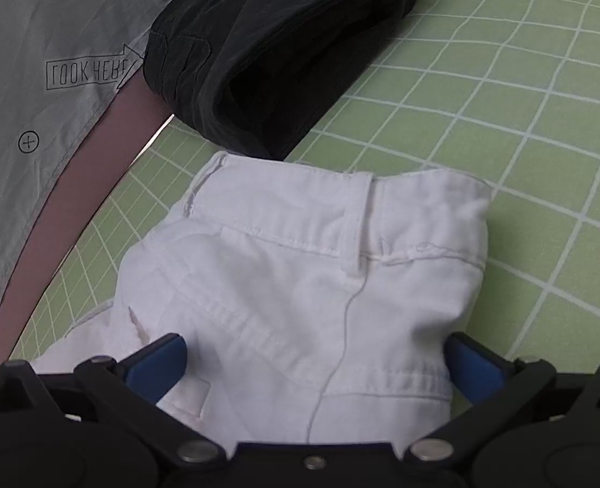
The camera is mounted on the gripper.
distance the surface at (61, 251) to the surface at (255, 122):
34.2 centimetres
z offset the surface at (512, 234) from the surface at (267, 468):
11.4 centimetres
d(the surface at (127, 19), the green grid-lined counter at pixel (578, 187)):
51.9 centimetres
